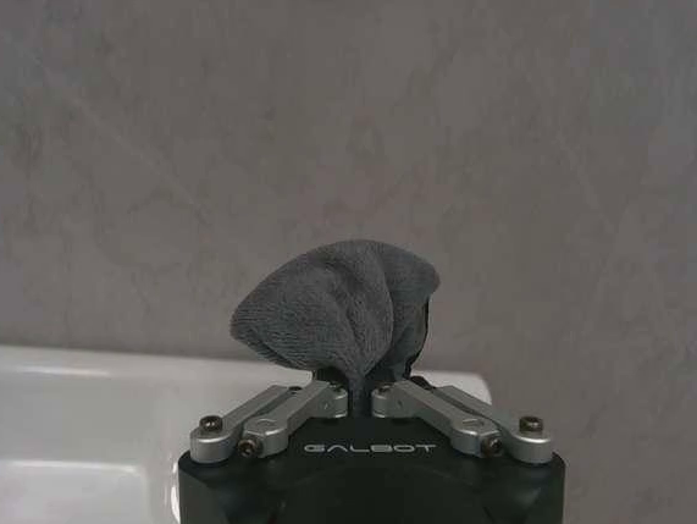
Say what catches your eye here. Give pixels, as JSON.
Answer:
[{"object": "dark grey towel", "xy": [342, 305]}]

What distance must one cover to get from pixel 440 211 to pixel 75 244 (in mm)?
224

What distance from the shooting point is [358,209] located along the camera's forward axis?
29.8 centimetres

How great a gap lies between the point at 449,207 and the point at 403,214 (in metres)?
0.031

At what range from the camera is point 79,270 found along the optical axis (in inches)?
11.03

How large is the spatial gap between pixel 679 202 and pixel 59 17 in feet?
1.297

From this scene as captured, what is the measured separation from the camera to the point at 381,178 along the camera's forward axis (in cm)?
29.3

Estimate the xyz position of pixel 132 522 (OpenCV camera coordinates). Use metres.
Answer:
(-0.127, 0.153, 0.271)

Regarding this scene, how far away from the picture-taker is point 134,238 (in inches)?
11.00

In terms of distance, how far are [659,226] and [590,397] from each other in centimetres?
14.7

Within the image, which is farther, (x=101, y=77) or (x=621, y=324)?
(x=621, y=324)

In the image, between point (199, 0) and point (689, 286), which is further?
point (689, 286)

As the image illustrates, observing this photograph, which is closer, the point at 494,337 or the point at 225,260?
the point at 225,260

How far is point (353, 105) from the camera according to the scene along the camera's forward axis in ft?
0.899

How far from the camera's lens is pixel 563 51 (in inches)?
11.19

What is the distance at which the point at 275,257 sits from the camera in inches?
11.82

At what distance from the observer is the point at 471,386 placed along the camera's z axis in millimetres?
338

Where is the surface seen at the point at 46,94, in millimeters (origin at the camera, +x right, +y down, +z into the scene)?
(-159, -89, 244)
